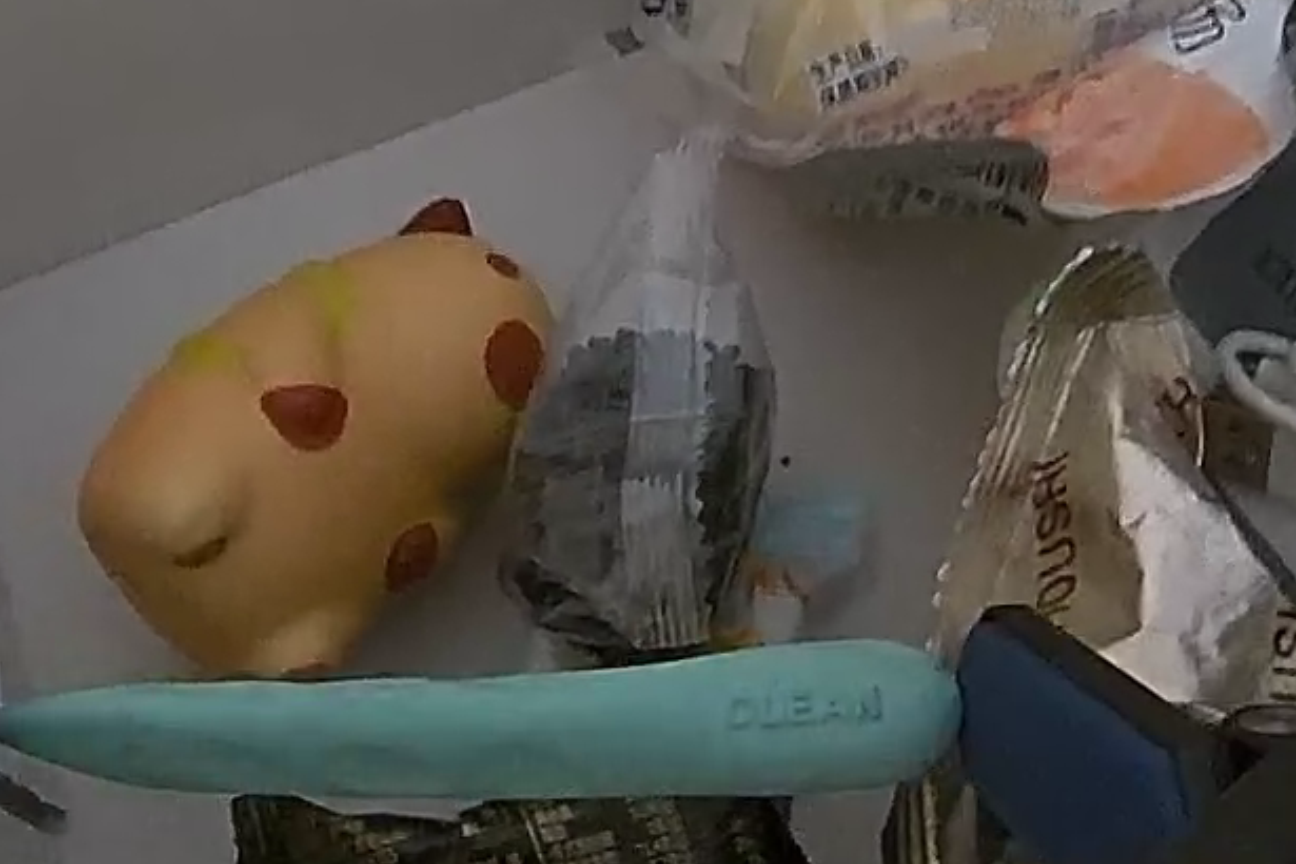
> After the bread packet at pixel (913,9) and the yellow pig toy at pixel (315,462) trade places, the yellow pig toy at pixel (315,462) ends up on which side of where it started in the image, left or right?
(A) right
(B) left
A
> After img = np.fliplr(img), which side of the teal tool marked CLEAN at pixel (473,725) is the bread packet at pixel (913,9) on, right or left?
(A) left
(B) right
A
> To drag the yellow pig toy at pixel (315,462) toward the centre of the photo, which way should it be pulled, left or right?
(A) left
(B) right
B
